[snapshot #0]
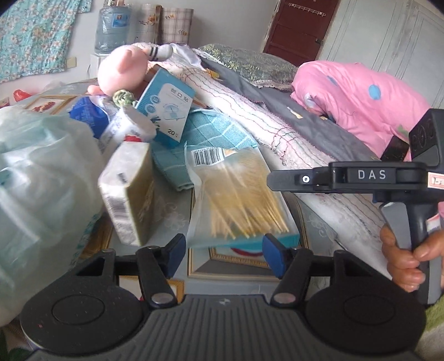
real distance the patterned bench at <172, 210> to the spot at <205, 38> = 230.2 cm
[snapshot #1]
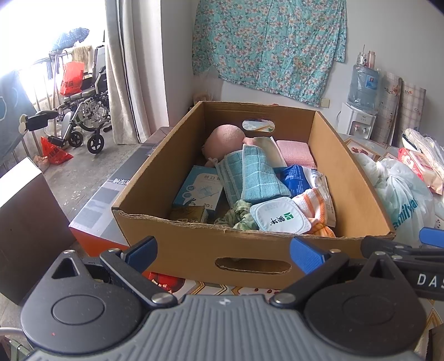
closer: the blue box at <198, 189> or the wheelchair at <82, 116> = the blue box
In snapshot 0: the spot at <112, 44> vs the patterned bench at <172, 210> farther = the spot at <112, 44>
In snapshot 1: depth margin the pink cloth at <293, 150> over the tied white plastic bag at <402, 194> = 20.6 cm
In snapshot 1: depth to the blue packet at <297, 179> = 32.5 cm
